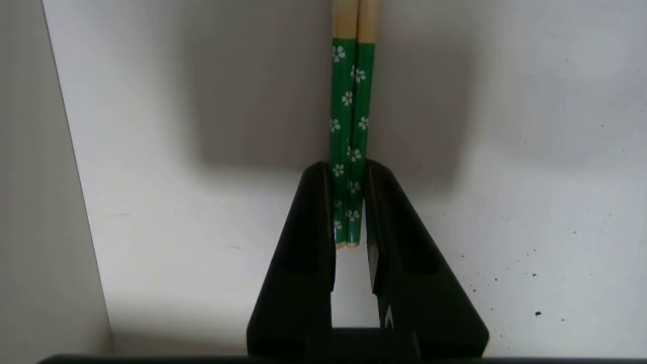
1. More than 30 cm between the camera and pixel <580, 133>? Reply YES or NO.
NO
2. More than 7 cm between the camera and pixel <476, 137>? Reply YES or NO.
YES
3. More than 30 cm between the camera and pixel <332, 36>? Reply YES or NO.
NO
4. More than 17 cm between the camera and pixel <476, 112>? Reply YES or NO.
NO
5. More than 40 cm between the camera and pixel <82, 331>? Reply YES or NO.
NO
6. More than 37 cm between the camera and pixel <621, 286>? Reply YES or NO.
NO
